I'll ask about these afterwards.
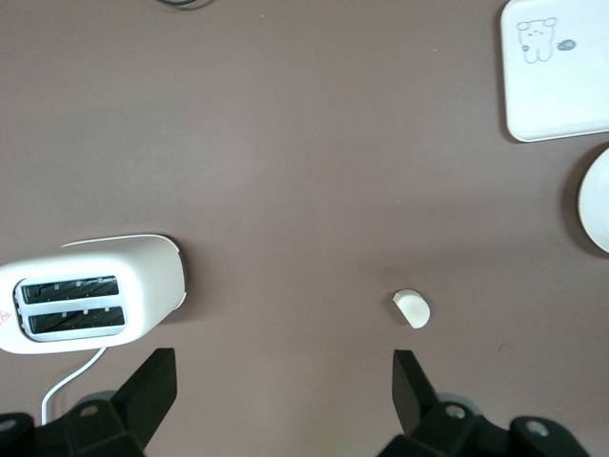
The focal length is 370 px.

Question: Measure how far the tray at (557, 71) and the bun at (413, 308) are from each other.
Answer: 438 mm

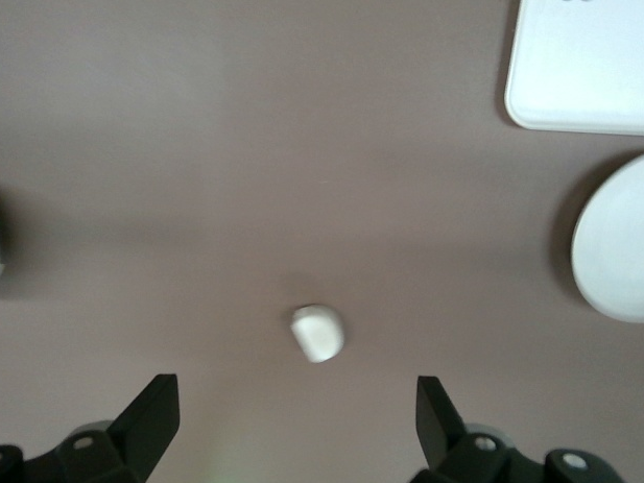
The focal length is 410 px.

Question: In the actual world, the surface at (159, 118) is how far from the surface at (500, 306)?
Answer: 456 mm

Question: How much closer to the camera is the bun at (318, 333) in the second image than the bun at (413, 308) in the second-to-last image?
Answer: 128 mm

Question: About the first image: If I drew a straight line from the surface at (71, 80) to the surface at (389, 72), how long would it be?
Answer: 515 mm

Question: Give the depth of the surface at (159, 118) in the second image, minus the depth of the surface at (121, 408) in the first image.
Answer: 318 mm

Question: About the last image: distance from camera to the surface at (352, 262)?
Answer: 483 mm

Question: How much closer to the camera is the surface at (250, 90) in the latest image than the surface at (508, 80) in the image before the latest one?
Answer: 154 mm

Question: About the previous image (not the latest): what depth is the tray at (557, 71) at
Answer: 576 mm

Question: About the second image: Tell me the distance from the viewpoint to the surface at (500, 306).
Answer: 502 mm

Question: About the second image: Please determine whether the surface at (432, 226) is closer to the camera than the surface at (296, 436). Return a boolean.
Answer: true

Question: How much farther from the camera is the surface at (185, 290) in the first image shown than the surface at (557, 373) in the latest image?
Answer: 100 mm

